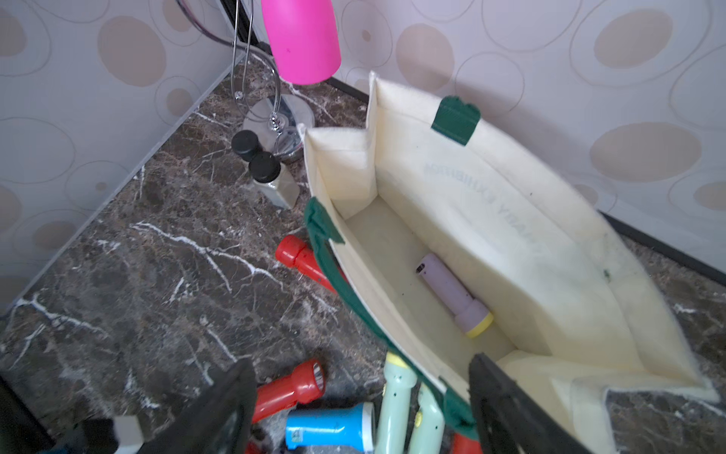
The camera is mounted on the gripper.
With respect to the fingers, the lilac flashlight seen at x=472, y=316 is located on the right.
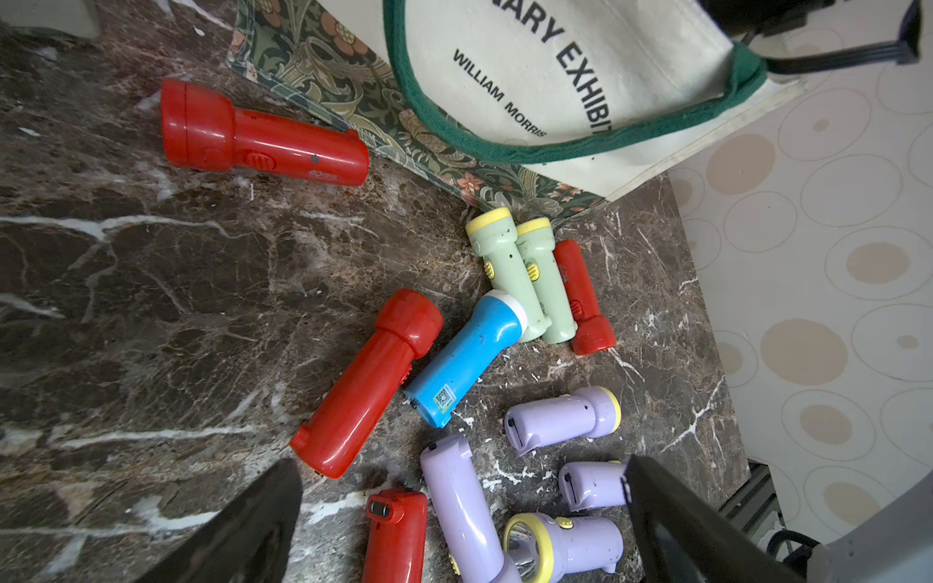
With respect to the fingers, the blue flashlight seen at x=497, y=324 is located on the right.
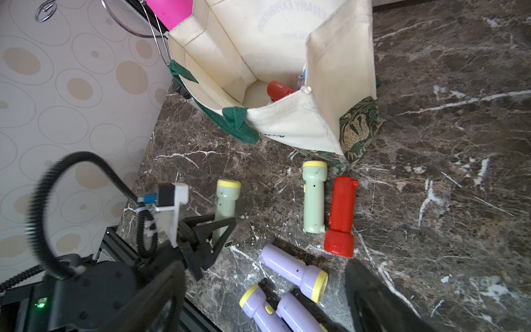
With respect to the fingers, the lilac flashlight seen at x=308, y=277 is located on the right.
